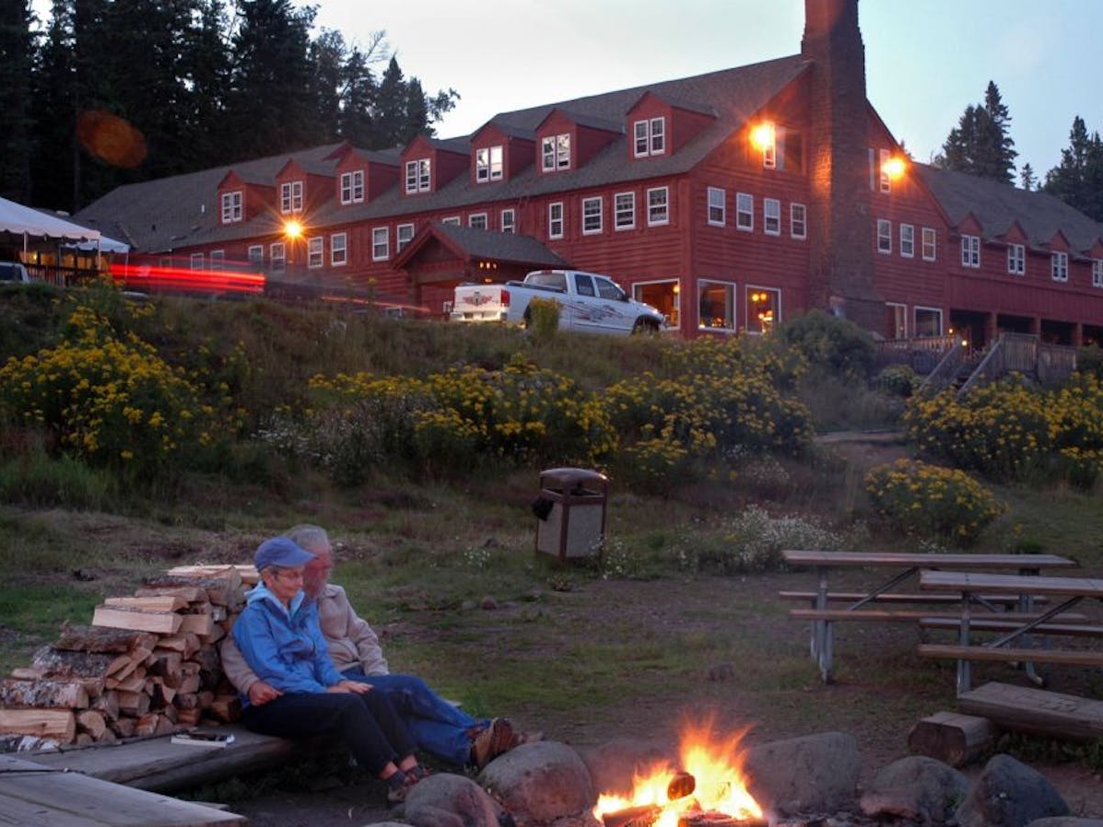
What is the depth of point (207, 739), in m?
6.678
